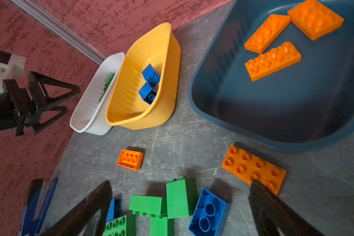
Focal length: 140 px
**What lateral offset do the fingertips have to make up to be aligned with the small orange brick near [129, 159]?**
Just about 9.9 cm to the left.

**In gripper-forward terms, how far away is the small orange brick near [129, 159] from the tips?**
Looks like 15.9 cm.

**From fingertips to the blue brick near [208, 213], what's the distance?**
My estimate: 10.1 cm.

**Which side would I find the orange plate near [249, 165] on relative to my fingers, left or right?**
Hmm, right.

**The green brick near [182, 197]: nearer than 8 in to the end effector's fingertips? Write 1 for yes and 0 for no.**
1

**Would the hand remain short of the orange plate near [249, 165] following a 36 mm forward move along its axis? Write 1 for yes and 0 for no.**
1

